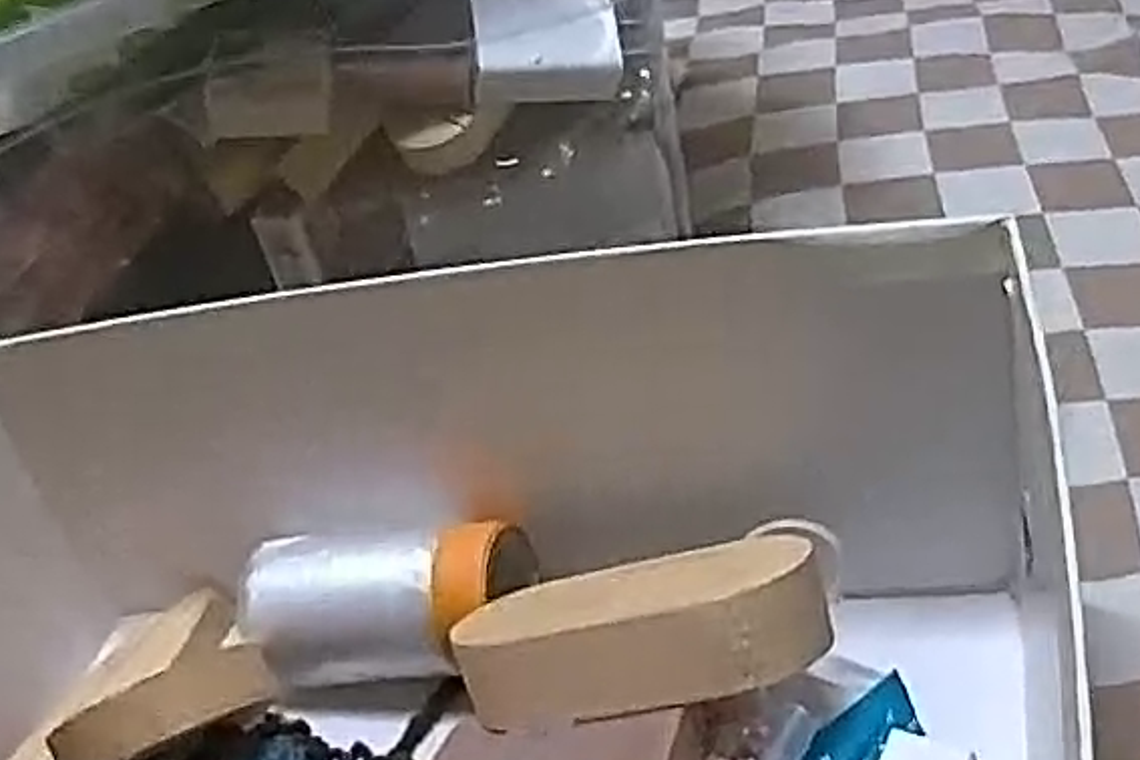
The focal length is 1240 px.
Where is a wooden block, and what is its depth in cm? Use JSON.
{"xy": [688, 626], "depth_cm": 27.2}
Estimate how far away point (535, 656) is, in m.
0.286
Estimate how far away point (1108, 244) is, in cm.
42.4
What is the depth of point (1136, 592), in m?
0.311
